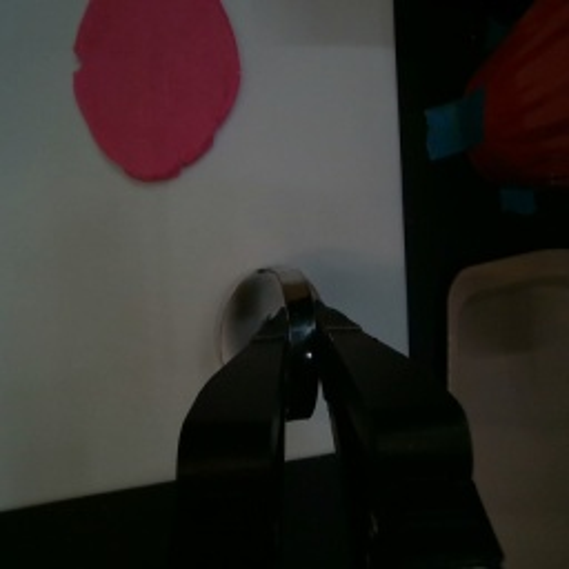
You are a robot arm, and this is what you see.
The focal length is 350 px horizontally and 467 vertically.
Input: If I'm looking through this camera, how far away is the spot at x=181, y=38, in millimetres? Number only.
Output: 184
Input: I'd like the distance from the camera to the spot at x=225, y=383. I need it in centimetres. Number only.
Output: 9
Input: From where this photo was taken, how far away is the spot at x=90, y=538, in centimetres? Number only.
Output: 19
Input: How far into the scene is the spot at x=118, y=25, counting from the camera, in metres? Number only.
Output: 0.18
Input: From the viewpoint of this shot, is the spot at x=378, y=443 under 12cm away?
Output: yes
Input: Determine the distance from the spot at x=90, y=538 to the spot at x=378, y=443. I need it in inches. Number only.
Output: 8
